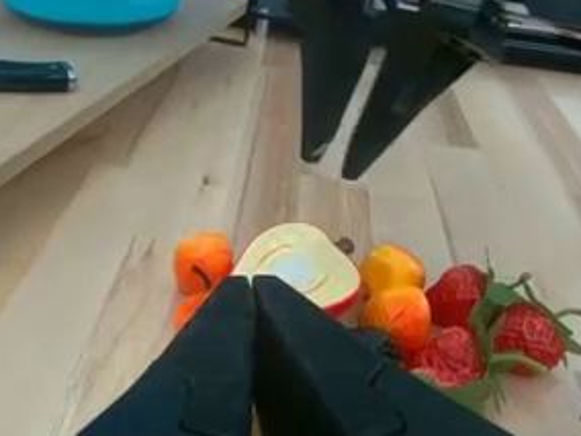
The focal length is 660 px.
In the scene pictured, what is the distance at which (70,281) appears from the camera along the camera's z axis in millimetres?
324

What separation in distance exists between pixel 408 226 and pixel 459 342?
5.13 inches

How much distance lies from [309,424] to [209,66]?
549 millimetres

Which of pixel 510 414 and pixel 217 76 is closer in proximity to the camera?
pixel 510 414

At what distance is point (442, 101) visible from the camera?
23.75 inches

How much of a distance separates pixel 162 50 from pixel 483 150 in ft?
0.83

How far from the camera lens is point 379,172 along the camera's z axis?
472mm

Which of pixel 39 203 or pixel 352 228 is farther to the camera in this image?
pixel 352 228

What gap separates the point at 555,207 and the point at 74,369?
33.4 centimetres

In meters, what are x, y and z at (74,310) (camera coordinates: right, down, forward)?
(-0.103, 0.044, 0.308)

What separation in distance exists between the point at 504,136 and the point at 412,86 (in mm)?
294

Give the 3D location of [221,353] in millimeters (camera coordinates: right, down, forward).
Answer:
(-8, 15, 76)

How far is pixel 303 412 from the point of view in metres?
0.07

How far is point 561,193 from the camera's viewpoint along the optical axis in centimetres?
48.5

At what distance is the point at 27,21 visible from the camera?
1.610ft

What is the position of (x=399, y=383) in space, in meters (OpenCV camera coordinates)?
(0.011, 0.017, 0.071)

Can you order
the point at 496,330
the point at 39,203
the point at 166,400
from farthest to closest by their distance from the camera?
the point at 39,203 > the point at 496,330 > the point at 166,400

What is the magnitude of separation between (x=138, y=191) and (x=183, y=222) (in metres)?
0.04

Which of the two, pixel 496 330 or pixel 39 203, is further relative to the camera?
pixel 39 203

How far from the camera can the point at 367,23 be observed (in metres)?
0.31

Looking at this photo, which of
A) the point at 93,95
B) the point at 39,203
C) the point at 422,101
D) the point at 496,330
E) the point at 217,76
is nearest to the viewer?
the point at 422,101

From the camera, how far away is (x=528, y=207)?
46.1cm

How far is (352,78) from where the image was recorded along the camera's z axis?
0.32m
